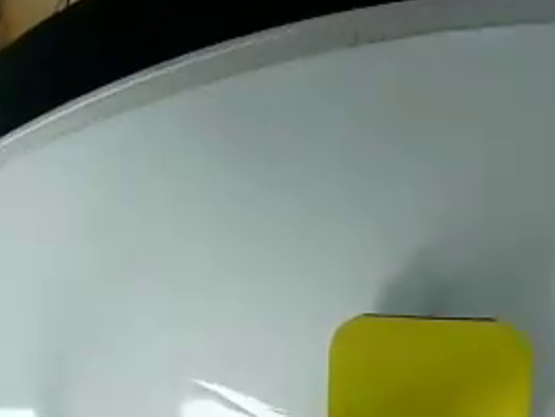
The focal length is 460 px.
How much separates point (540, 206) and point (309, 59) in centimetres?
9.7

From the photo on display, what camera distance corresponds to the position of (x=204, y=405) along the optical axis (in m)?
0.157

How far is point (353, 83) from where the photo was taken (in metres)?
0.156

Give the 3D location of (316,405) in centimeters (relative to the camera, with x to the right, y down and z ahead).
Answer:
(1.0, 6.6, 14.4)

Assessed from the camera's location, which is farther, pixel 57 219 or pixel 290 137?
pixel 57 219

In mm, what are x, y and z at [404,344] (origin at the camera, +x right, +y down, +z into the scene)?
(26, 29, 89)

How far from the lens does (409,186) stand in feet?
0.474

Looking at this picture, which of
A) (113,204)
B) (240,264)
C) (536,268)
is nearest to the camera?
(536,268)

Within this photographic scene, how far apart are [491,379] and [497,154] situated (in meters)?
0.082

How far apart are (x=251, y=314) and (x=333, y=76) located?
0.088m

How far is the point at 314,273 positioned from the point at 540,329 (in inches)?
3.05

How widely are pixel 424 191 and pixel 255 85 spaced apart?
74mm

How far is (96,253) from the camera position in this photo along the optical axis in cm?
18.1

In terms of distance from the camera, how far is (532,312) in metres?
0.126

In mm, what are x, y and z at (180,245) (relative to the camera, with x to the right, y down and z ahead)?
(-37, 13, 168)

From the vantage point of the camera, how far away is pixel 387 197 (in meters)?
0.146

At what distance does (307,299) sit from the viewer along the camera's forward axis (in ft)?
0.492

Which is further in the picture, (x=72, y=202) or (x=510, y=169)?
(x=72, y=202)

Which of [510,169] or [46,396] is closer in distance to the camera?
[510,169]

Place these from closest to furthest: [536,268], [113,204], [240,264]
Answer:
[536,268] → [240,264] → [113,204]

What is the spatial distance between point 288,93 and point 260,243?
0.054 m

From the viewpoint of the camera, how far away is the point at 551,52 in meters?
0.135

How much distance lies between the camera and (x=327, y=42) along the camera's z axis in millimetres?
162
